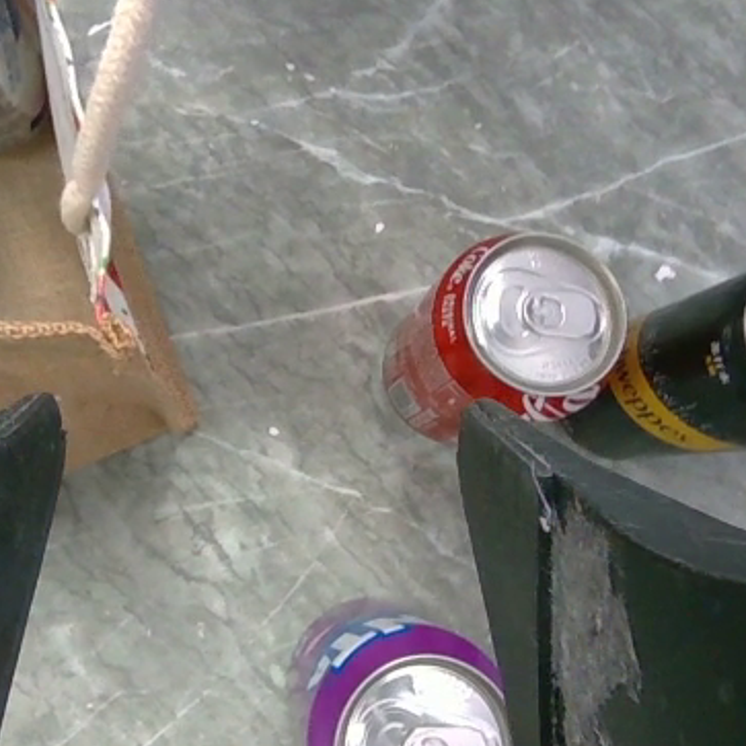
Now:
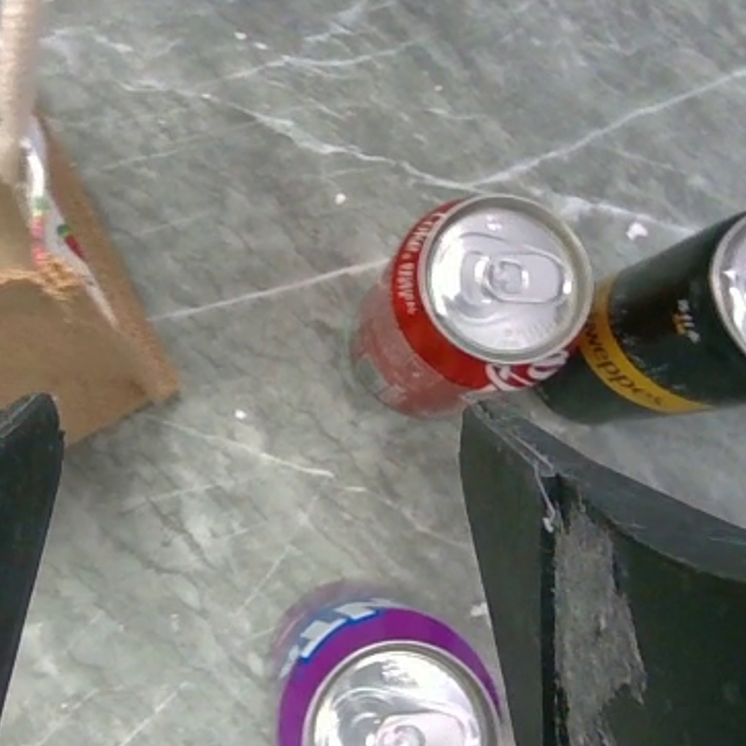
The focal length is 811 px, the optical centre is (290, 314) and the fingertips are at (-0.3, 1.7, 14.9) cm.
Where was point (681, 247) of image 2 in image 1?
[713, 292]
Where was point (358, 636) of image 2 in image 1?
[389, 648]
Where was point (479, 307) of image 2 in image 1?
[518, 339]
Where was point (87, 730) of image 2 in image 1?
[111, 731]
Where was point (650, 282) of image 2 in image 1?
[681, 324]
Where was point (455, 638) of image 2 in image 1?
[479, 654]
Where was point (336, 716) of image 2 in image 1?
[363, 726]
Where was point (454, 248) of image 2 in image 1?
[495, 282]
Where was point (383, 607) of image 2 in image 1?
[411, 623]
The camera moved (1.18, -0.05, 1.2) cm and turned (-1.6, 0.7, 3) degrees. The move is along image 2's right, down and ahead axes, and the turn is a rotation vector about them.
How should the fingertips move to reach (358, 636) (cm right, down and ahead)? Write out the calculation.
In image 1: (389, 648)
Lens distortion: small
Without the rotation = (389, 648) rotated by (1.6, -0.7, -3) degrees = (394, 616)
Shift in x = 394 - 358 = 36 px
Pixels from centre = 394 - 290 = 104 px
Depth = (focal length * move right - pixels from centre * move ahead) / shift = (811 * 1.18 - 104 * 1.2) / 36 = (956.98 - 124.8) / 36 = 832.18 / 36 = 23.1 cm
Right of the camera = (x - centre x) * depth / focal length = (358 - 290) * 23.1 / 811 = 1.9 cm
Down from the camera = (y - centre y) * depth / focal length = (636 - 314) * 23.1 / 811 = 9.2 cm
From the fingertips = (right, down, depth) - fingertips = (1.9, 9.2, 23.1) - (-0.3, 1.7, 14.9) = (2.2, 7.5, 8.2) cm
Between the fingers? no
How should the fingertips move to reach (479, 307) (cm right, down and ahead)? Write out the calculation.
In image 1: (518, 339)
Lens distortion: small
Without the rotation = (518, 339) rotated by (1.6, -0.7, -3) degrees = (508, 305)
Shift in x = 508 - 479 = 29 px
Pixels from centre = 508 - 290 = 218 px
Depth = (focal length * move right - pixels from centre * move ahead) / shift = (811 * 1.18 - 218 * 1.2) / 29 = (956.98 - 261.6) / 29 = 695.38 / 29 = 24.0 cm
Right of the camera = (x - centre x) * depth / focal length = (479 - 290) * 24.0 / 811 = 5.6 cm
Down from the camera = (y - centre y) * depth / focal length = (307 - 314) * 24.0 / 811 = -0.2 cm
From the fingertips = (right, down, depth) - fingertips = (5.6, -0.2, 24.0) - (-0.3, 1.7, 14.9) = (5.9, -1.9, 9.1) cm
Between the fingers? no
